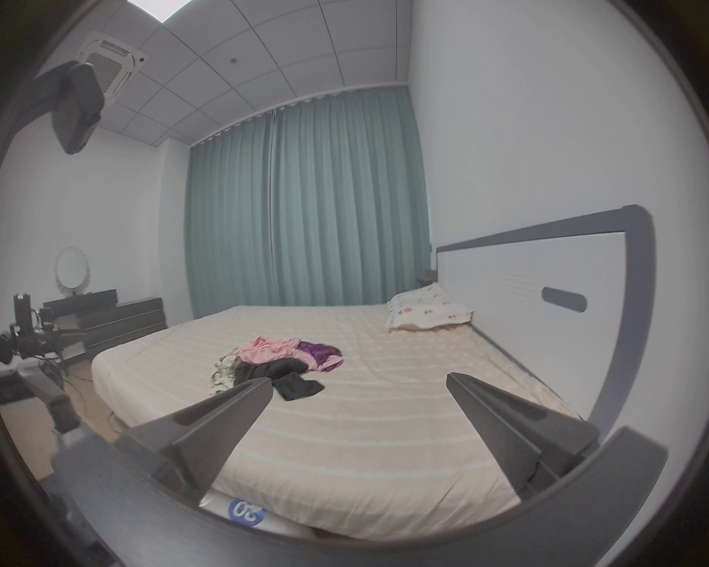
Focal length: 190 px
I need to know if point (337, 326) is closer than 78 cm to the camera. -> No.
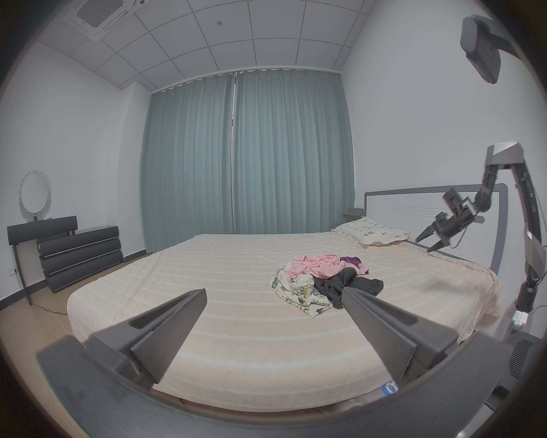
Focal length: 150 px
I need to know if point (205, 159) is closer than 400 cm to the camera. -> Yes.
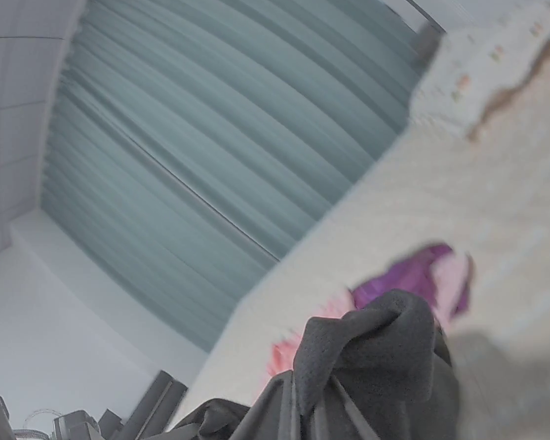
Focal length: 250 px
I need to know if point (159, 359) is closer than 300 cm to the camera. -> Yes.
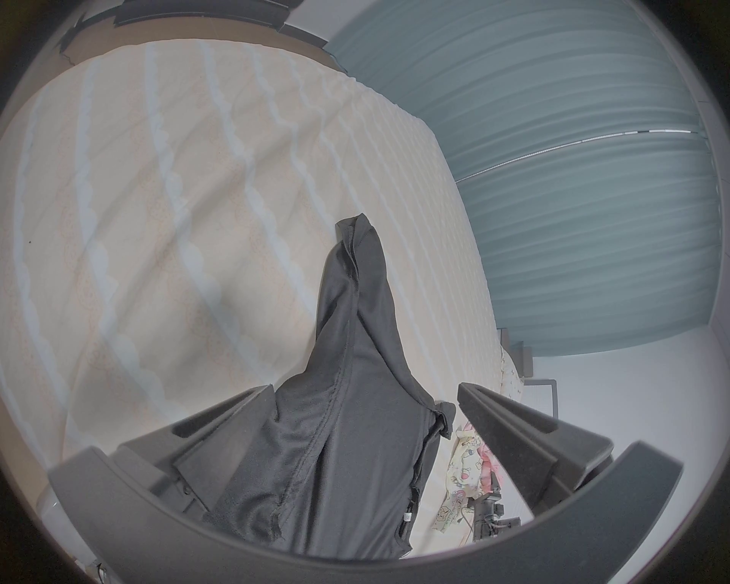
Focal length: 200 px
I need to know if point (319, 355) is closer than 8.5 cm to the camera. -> No.
